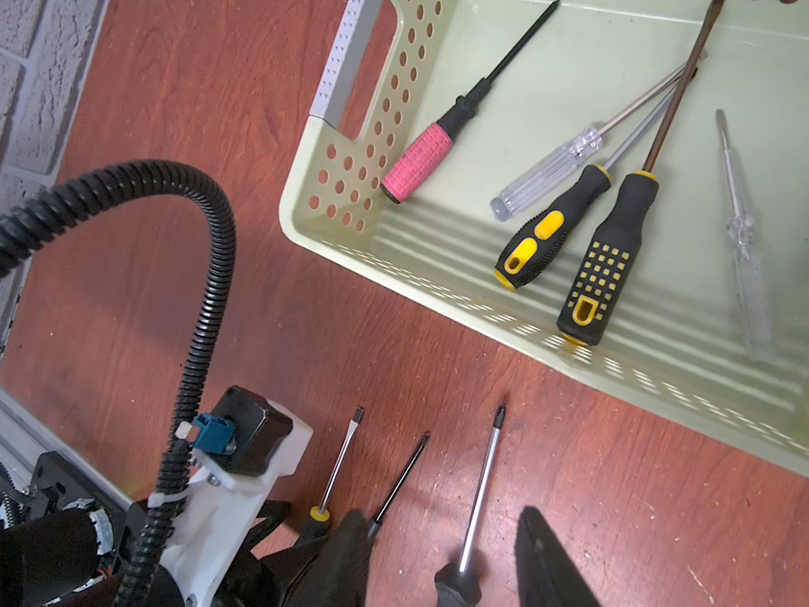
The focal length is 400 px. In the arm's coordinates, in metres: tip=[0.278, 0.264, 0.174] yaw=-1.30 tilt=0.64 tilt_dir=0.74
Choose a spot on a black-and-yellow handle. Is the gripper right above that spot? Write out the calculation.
Black-and-yellow handle: pixel (614, 247)
Where the gripper would land: (536, 421)
Error right in the image ≈ 0.046 m
Error up in the image ≈ 0.093 m
Image right, in the arm's axes = (cos(yaw), sin(yaw)) = (cos(-1.30), sin(-1.30)) = (0.267, -0.964)
Image up, in the arm's axes = (-sin(yaw), cos(yaw)) = (0.964, 0.267)
Move = error right * image right + error up * image up = 0.046 * (0.267, -0.964) + 0.093 * (0.964, 0.267) = (0.102, -0.020) m
New position = tip + move = (0.278, 0.264) + (0.102, -0.020) = (0.380, 0.244) m
Length of the move = sqrt(0.102^2 + (-0.020)^2) = 0.104 m
Lined up (within 0.02 m)? 0.104 >= 0.02, so no
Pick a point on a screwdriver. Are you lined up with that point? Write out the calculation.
Screwdriver: pixel (423, 155)
Where the gripper would land: (536, 421)
Error right in the image ≈ -0.070 m
Error up in the image ≈ 0.162 m
Image right, in the arm's axes = (cos(yaw), sin(yaw)) = (cos(-1.30), sin(-1.30)) = (0.267, -0.964)
Image up, in the arm's axes = (-sin(yaw), cos(yaw)) = (0.964, 0.267)
Move = error right * image right + error up * image up = -0.070 * (0.267, -0.964) + 0.162 * (0.964, 0.267) = (0.137, 0.111) m
New position = tip + move = (0.278, 0.264) + (0.137, 0.111) = (0.415, 0.375) m
Length of the move = sqrt(0.137^2 + 0.111^2) = 0.176 m
Lined up (within 0.02 m)? 0.176 >= 0.02, so no
